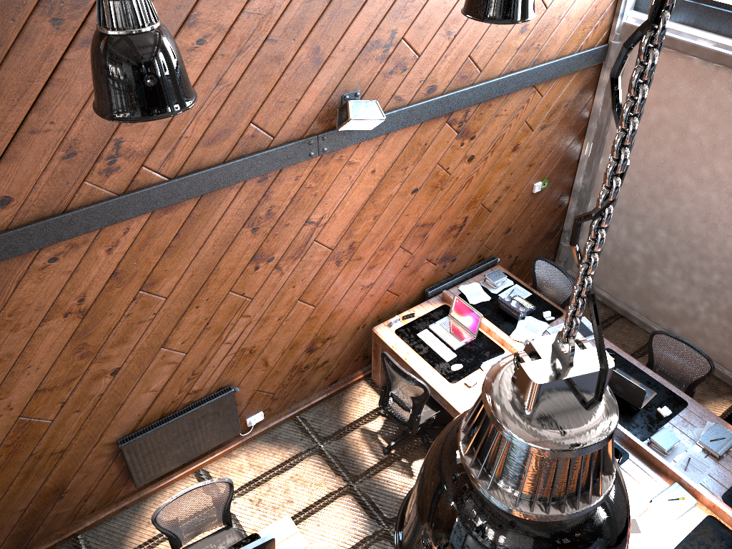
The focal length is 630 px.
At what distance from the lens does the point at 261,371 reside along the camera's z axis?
5686mm

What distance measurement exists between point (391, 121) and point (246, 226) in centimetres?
141

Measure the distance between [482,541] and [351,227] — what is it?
14.8 ft

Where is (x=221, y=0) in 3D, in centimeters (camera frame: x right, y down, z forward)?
(-85, -162, 376)

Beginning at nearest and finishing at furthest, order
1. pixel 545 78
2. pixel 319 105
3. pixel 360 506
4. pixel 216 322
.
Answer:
pixel 319 105 → pixel 216 322 → pixel 360 506 → pixel 545 78

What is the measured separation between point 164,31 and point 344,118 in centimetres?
206

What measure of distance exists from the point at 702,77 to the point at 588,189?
1.74 meters

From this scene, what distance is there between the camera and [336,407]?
6.34m

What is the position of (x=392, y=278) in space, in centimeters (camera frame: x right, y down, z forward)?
(25, 4, 614)

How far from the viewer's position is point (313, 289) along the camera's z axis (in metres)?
5.55

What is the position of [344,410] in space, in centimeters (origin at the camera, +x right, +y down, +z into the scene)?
(-21, 136, 631)

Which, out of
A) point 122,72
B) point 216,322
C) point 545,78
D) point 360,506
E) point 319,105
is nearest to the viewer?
point 122,72

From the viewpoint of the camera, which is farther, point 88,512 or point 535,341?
point 88,512

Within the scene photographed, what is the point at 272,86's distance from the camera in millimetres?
4256

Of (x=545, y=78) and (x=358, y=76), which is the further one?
(x=545, y=78)

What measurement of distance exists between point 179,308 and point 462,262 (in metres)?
3.15

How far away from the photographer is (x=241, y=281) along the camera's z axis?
5.00m

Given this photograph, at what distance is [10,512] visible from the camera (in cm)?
480

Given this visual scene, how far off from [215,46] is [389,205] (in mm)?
2187

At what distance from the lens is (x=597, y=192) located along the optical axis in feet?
23.4

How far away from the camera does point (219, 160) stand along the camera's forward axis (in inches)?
170

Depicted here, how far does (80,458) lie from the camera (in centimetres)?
494

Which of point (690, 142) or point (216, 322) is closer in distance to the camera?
point (216, 322)
